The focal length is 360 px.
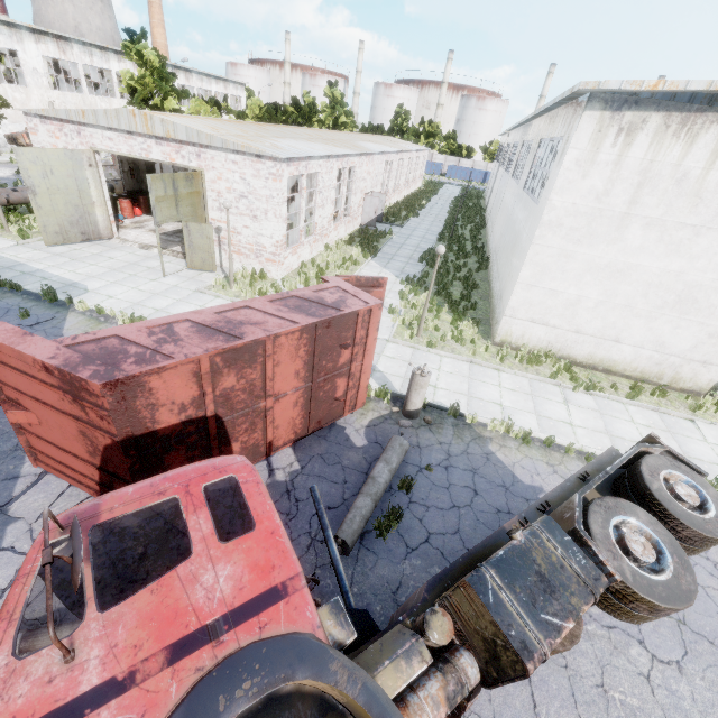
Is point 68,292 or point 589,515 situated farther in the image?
point 68,292

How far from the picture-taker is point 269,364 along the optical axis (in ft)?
21.7

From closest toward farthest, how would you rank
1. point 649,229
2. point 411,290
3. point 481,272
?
point 649,229 < point 411,290 < point 481,272

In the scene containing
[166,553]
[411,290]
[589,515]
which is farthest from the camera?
[411,290]

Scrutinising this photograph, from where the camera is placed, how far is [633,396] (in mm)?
11797

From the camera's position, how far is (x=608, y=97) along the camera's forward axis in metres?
9.61

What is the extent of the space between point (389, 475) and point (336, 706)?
4.78 m

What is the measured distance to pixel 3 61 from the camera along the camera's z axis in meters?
52.5

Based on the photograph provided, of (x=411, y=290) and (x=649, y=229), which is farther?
(x=411, y=290)

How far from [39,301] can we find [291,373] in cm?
1101

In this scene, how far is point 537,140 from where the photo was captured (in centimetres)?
1648

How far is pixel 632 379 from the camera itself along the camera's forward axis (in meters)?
13.1

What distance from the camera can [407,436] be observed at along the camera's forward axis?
9.11 meters

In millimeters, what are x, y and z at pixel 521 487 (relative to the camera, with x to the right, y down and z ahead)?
(3715, 2944, 8227)

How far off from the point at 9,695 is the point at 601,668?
23.7 ft

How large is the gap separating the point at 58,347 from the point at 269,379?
3161 millimetres

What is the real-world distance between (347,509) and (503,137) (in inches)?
2135

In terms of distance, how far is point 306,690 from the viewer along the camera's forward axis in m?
2.95

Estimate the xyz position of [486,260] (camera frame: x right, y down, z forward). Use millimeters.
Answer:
(8291, -6392, 23375)

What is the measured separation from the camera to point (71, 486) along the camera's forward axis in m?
6.77

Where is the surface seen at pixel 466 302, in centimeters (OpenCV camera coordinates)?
(518, -274, 1736)

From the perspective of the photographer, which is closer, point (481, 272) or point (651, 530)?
point (651, 530)

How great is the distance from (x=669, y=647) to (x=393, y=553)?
463 cm
